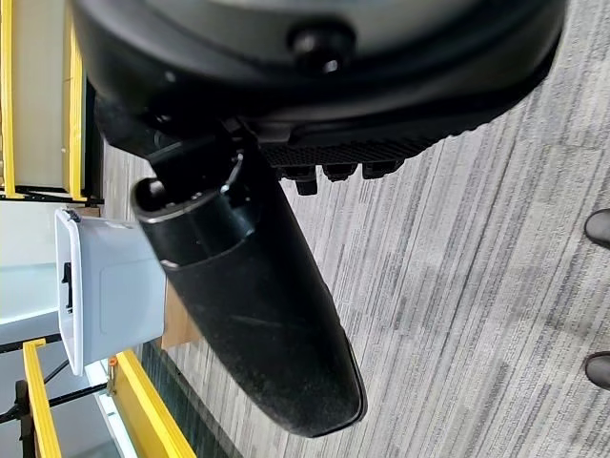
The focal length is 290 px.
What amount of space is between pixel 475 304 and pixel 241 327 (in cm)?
63.4

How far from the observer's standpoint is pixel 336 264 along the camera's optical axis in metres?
0.82

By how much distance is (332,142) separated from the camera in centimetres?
6.8

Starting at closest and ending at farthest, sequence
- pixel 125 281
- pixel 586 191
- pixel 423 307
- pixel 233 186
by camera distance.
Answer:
1. pixel 233 186
2. pixel 586 191
3. pixel 423 307
4. pixel 125 281

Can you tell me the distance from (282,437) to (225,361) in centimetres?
118.0

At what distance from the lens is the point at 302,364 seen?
0.281ft

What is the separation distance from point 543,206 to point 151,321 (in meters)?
1.30

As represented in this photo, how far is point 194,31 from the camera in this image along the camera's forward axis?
4.3cm

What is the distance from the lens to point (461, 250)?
593 millimetres

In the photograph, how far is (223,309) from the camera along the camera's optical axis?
74 millimetres

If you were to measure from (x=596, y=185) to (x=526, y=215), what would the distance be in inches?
3.97

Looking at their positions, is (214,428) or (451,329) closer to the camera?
(451,329)

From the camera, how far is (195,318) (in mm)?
78

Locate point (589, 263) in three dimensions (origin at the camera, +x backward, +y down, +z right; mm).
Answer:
(-462, 41, 465)

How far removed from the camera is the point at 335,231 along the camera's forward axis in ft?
2.69

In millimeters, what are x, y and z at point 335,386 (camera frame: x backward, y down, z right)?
(-94, 49, 10)

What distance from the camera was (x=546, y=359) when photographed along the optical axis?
1.669 ft

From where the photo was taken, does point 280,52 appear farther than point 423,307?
No

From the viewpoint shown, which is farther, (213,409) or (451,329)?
(213,409)

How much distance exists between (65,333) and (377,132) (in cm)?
160.5

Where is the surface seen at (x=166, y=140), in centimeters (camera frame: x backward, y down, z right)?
(-6.1, -2.1, -2.9)

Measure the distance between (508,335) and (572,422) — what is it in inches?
6.63

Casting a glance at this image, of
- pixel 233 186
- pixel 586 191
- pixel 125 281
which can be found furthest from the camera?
pixel 125 281
